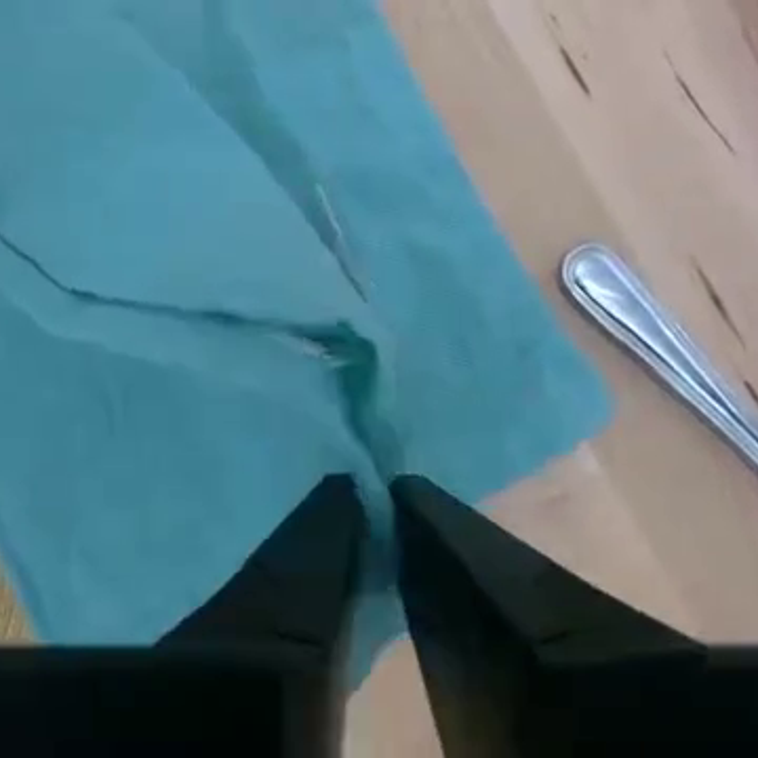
Only counting the approach direction, the knife at (727, 432) is forward of the fingertip plane by 10.8 cm.
Compared with the jaws, the knife at (727, 432) is off to the right.
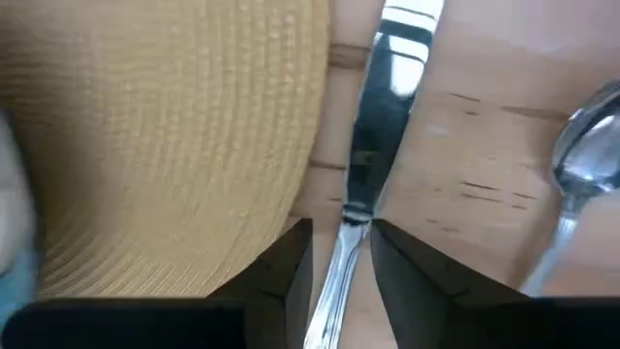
Only counting the approach direction, the knife at (373, 145) is forward of the fingertip plane by 1.6 cm.
Compared with the jaws, the spoon at (582, 170) is off to the right.
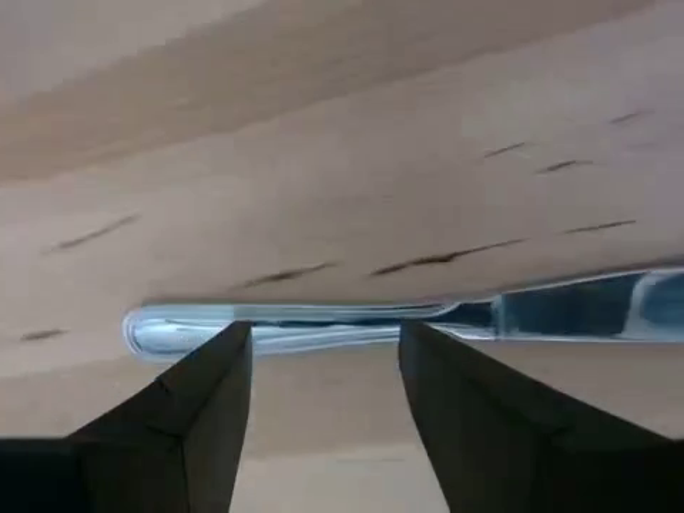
Only counting the approach direction, the silver knife at (508, 317) is forward of the fingertip plane by 1.9 cm.
Compared with the jaws, the silver knife at (508, 317) is off to the right.
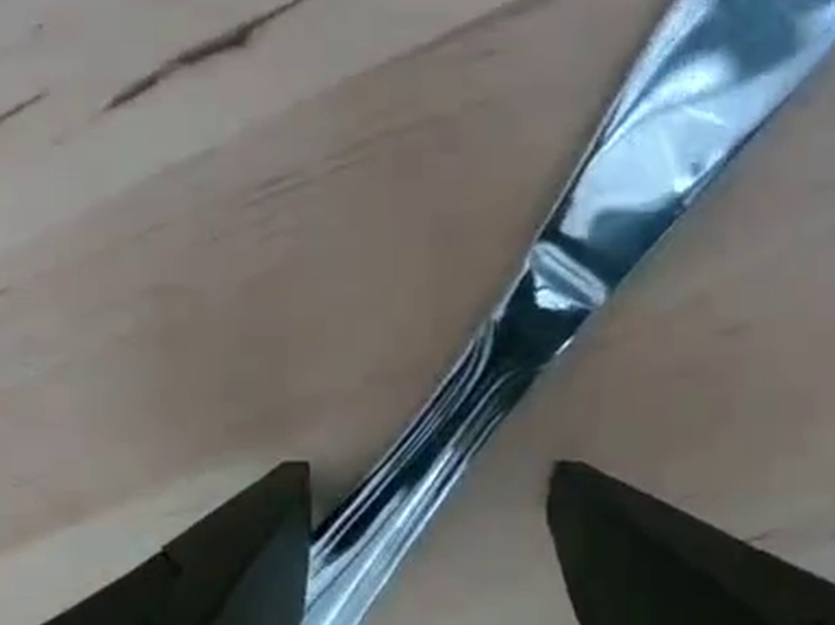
Compared with the jaws, the knife at (621, 213) is off to the right.
